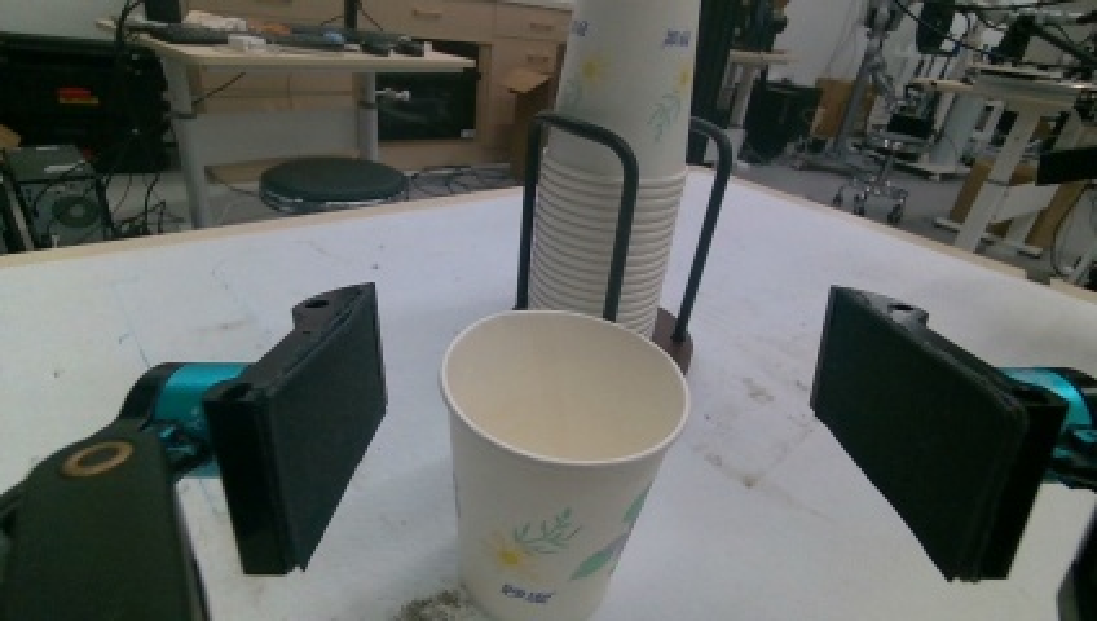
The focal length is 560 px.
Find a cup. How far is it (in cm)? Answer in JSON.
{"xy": [565, 394], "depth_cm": 18.8}
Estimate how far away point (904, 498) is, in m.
0.08
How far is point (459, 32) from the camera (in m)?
2.55
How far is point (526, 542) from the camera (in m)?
0.15
